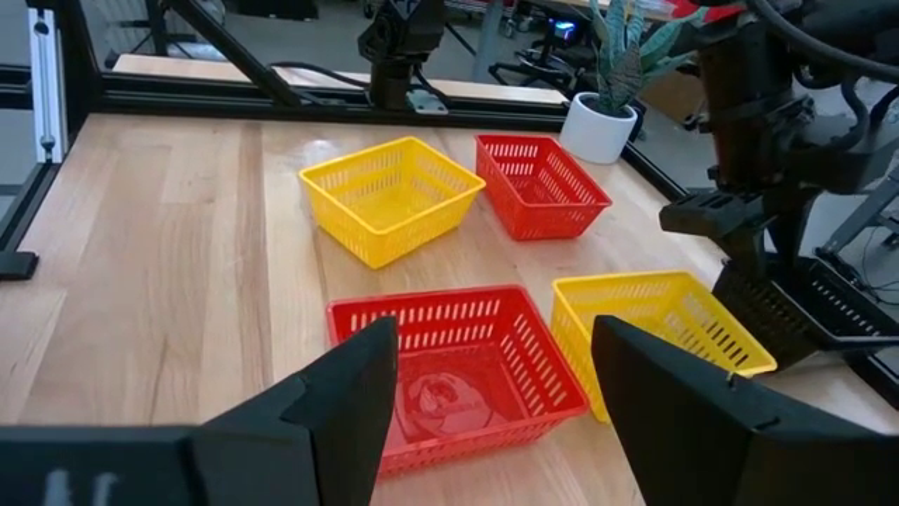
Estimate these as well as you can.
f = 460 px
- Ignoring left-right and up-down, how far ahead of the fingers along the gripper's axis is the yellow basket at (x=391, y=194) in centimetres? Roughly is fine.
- Roughly 40 centimeters
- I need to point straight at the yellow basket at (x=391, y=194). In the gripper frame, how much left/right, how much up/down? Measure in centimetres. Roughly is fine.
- Left 8 centimeters; down 6 centimeters
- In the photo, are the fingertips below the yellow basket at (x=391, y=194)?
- Yes
